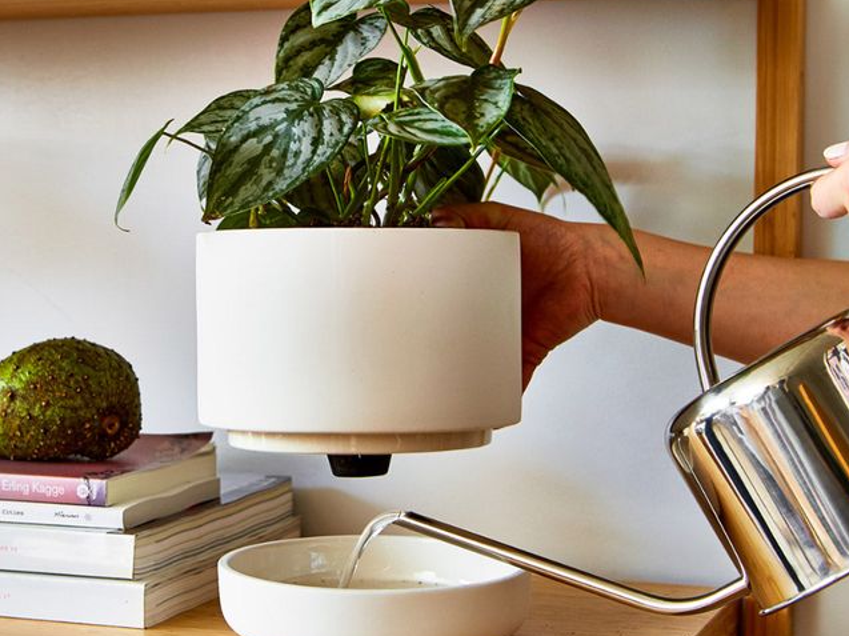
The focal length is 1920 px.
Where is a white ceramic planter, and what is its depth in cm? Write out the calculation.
Pixel: (357, 338)
Edges: (197, 338), (520, 338)
Span in the image = 520 - 197 = 323 px
Physical span ≈ 16.9 cm
Depth = focal length · physical span / span in the image = 1920 · 16.9 / 323 = 100.5 cm
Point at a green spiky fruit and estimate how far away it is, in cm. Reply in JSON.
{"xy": [55, 403], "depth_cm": 120.8}
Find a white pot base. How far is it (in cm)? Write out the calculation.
Pixel: (359, 442)
Edges: (228, 442), (489, 442)
Span in the image = 489 - 228 = 261 px
Physical span ≈ 13.9 cm
Depth = focal length · physical span / span in the image = 1920 · 13.9 / 261 = 102.3 cm
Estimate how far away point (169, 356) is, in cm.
143.1
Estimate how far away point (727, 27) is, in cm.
129.1
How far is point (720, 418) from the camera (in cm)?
89.9
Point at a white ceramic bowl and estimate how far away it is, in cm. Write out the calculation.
Pixel: (368, 614)
Edges: (221, 595), (525, 603)
Span in the image = √((525 - 221)² + (603 - 595)²) = 304 px
Physical span ≈ 16.8 cm
Depth = focal length · physical span / span in the image = 1920 · 16.8 / 304 = 106.1 cm
